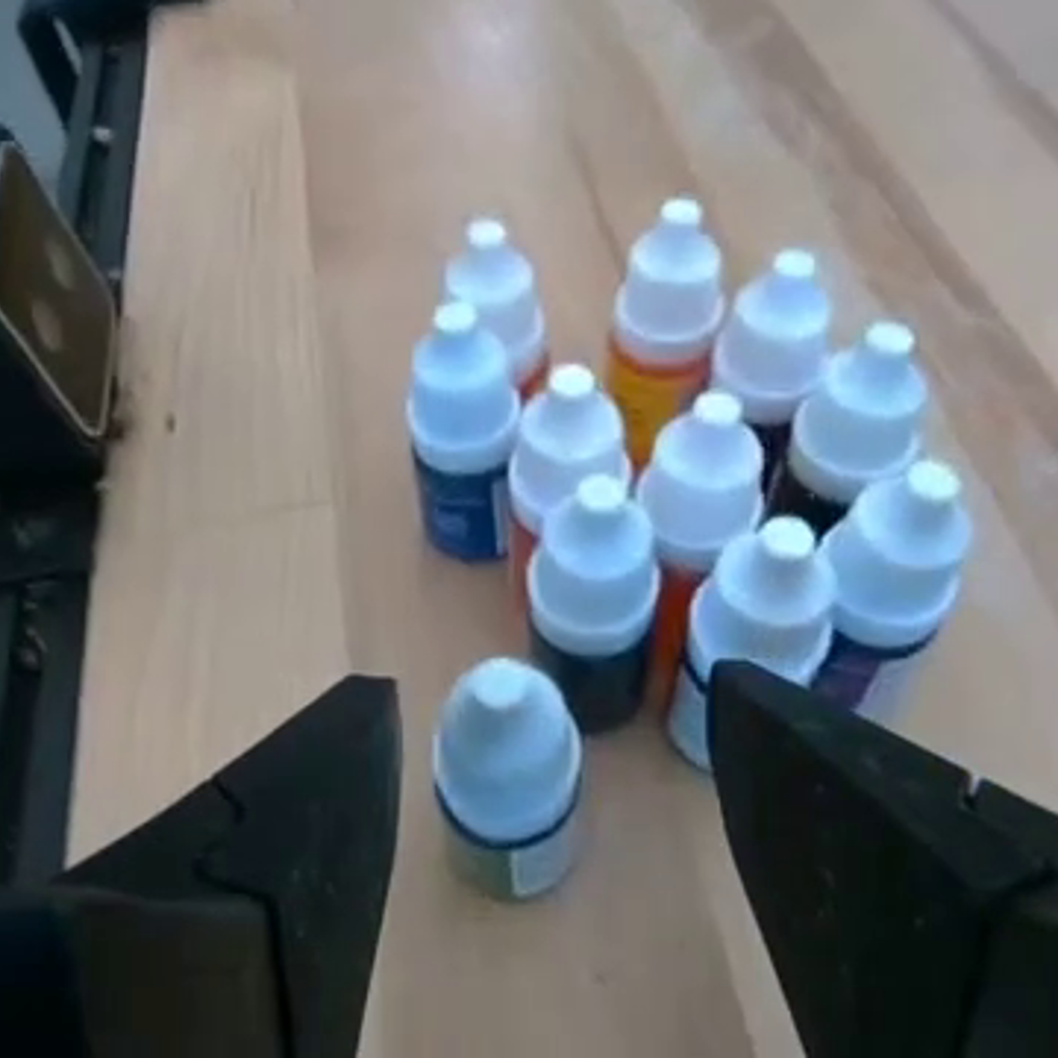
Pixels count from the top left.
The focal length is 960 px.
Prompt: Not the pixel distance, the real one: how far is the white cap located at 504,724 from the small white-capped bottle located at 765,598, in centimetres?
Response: 3.5

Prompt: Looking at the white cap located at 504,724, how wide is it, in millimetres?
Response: 17

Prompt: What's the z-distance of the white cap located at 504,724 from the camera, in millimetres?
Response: 104

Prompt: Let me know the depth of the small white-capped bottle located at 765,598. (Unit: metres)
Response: 0.113

